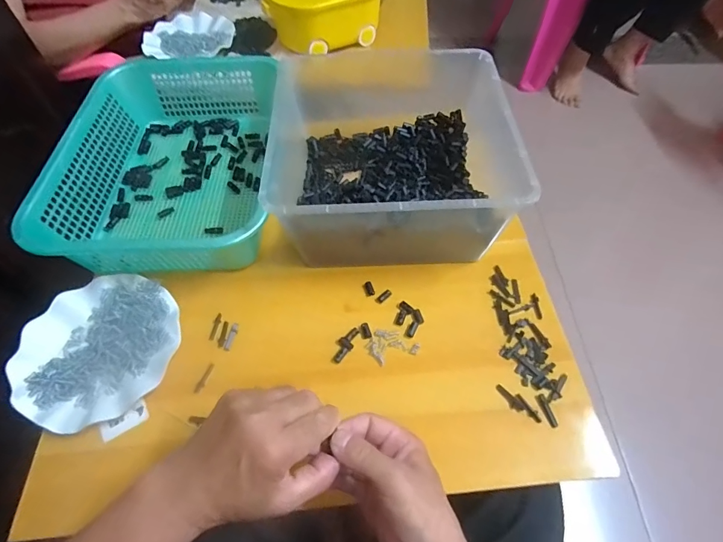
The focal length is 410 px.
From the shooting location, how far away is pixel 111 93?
0.64 metres

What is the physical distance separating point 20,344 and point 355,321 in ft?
1.27

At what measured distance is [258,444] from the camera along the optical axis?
272mm

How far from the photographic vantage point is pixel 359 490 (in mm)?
355

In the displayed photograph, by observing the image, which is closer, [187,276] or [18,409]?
[18,409]

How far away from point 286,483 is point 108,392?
0.28 metres

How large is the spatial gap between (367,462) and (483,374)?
0.684ft

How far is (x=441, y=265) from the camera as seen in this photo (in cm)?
54.0

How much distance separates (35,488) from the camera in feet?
1.36

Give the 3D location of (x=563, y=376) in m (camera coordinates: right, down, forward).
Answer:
(0.226, 0.118, 0.459)

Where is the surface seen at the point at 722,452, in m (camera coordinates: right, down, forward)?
(1.014, 0.511, 1.148)

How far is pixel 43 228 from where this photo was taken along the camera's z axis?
1.643 ft

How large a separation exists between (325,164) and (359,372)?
1.119 ft

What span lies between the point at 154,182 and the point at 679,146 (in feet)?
5.28

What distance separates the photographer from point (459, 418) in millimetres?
439

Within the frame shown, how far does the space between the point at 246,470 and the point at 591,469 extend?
13.36 inches

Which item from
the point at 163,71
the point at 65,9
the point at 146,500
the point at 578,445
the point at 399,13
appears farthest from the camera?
the point at 399,13

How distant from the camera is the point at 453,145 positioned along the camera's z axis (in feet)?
2.07

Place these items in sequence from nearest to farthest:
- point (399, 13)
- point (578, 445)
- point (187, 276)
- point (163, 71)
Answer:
point (578, 445)
point (187, 276)
point (163, 71)
point (399, 13)

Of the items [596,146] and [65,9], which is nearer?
[65,9]

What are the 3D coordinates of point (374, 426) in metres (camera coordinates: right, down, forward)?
(0.011, 0.134, 0.350)

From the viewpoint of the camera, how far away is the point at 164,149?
0.69 m

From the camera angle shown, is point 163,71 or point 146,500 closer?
point 146,500
